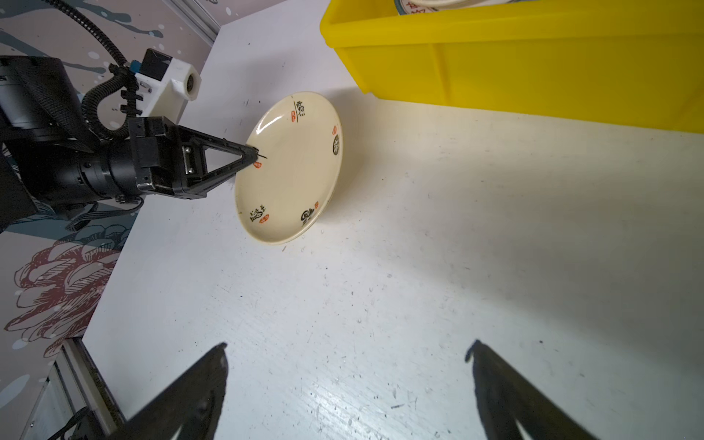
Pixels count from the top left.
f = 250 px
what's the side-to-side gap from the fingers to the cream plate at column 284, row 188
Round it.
Roughly 8 centimeters to the left for the cream plate at column 284, row 188.
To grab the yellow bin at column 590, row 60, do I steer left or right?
It's right for the yellow bin at column 590, row 60.
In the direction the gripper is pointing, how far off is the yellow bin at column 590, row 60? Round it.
11 centimeters in the pointing direction.
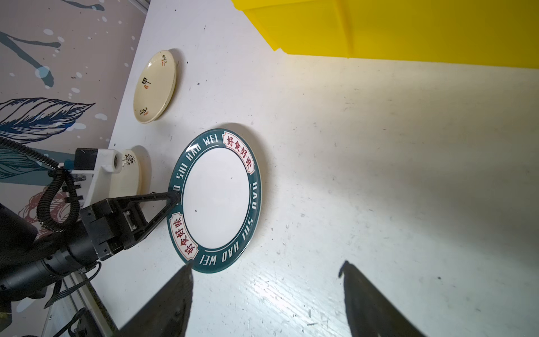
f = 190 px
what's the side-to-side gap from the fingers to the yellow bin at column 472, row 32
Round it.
Roughly 14 centimeters to the right for the yellow bin at column 472, row 32.
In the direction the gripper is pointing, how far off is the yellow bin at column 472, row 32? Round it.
9 centimeters in the pointing direction.
